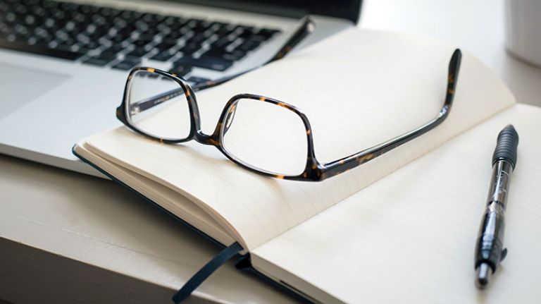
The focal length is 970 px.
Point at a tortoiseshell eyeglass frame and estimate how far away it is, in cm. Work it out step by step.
Pixel: (311, 159)
Endpoints: (119, 119), (437, 125)
Span in pixels = √((437 - 119)² + (125 - 119)²) = 318 px
Physical span ≈ 17.7 cm
Distance = focal length · physical span / span in pixels = 970 · 17.7 / 318 = 54.0 cm
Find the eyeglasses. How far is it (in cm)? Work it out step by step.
Pixel: (249, 123)
Endpoints: (116, 111), (440, 123)
Span in pixels = √((440 - 116)² + (123 - 111)²) = 324 px
Physical span ≈ 18.5 cm
Distance = focal length · physical span / span in pixels = 970 · 18.5 / 324 = 55.4 cm
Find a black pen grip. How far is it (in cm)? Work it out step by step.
Pixel: (506, 146)
Endpoints: (504, 159), (511, 125)
Span in pixels = √((511 - 504)² + (159 - 125)²) = 35 px
Physical span ≈ 2.0 cm
Distance = focal length · physical span / span in pixels = 970 · 2.0 / 35 = 55.4 cm
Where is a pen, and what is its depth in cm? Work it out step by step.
Pixel: (495, 208)
Endpoints: (482, 288), (509, 125)
Span in pixels = √((509 - 482)² + (288 - 125)²) = 165 px
Physical span ≈ 8.5 cm
Distance = focal length · physical span / span in pixels = 970 · 8.5 / 165 = 50.0 cm
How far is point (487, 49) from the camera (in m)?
0.776
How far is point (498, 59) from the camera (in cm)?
75.5
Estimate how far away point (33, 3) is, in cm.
85.3
